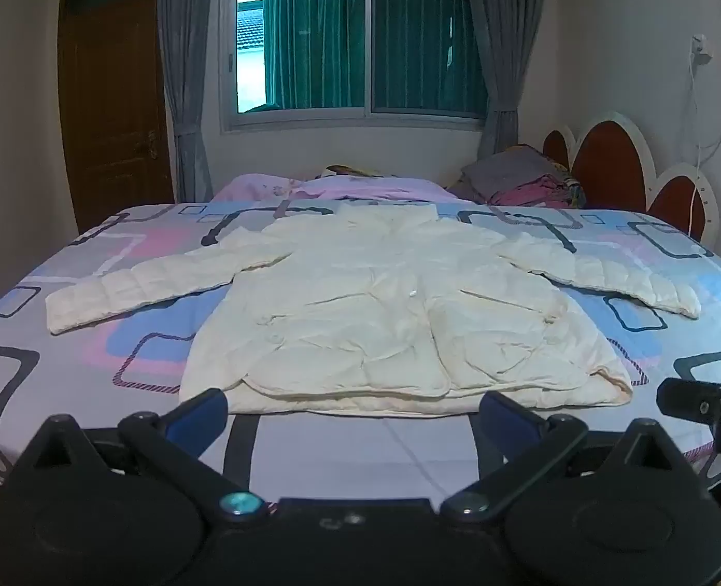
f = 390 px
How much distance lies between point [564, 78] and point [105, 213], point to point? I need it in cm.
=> Estimated: 307.5 centimetres.
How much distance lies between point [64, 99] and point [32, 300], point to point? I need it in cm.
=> Estimated: 225.0 centimetres.
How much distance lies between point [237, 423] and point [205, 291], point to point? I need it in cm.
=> Estimated: 27.8 centimetres.
